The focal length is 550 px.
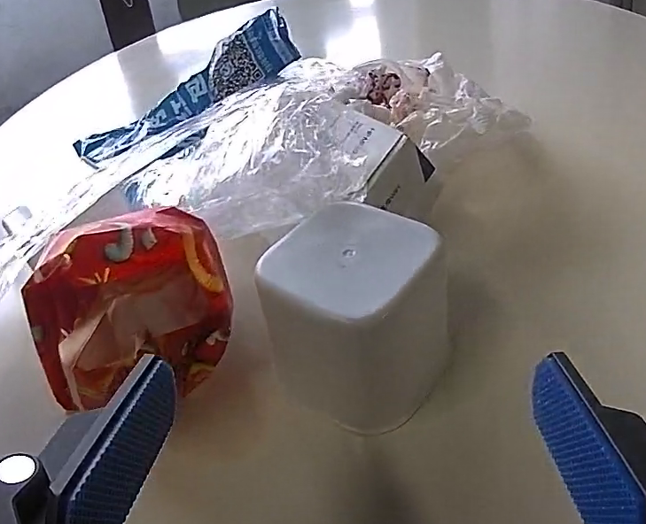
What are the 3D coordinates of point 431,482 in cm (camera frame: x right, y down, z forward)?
(3.7, 7.8, 17.7)

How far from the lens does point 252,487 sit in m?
0.187

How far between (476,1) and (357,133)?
486 mm

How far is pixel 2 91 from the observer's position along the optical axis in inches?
76.03

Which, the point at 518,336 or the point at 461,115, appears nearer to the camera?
the point at 518,336

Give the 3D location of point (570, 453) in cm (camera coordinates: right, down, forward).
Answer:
(4.9, 3.9, 9.7)

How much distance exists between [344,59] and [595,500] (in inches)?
18.64

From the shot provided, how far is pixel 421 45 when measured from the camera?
1.630 feet

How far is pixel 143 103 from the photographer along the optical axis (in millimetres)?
490

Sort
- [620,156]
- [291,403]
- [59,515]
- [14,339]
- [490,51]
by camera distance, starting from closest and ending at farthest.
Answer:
[59,515]
[291,403]
[14,339]
[620,156]
[490,51]

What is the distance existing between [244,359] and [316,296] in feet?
0.255

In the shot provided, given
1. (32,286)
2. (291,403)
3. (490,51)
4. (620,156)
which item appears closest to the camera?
(32,286)

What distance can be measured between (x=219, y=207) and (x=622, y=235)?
20.0 cm

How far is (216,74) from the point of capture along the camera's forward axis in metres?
0.322

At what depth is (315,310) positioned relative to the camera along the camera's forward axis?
0.169 meters

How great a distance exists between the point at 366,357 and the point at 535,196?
17.2 cm

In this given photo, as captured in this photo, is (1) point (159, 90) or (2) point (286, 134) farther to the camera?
(1) point (159, 90)

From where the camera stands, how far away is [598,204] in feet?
0.903

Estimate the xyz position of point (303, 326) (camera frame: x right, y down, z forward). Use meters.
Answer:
(-0.006, 0.021, 0.177)

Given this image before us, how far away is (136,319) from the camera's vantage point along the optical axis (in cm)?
18.8

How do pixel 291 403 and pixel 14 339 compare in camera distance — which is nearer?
pixel 291 403

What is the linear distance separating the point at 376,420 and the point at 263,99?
14.4cm

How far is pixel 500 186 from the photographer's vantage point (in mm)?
301
